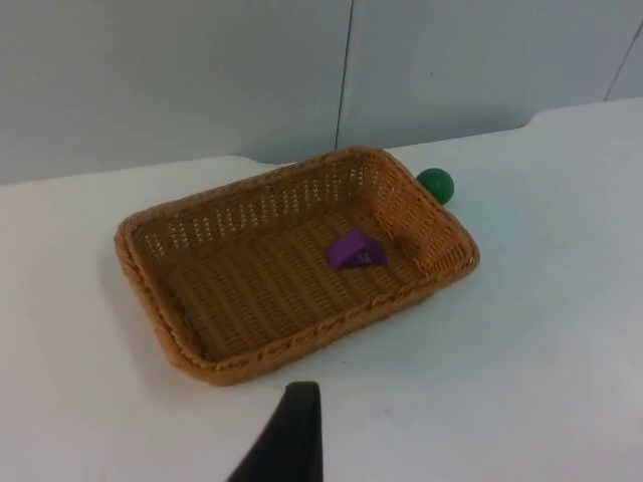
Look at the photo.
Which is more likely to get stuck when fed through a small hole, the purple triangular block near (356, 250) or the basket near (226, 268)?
the basket
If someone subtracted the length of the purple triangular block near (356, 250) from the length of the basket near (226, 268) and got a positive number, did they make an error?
no
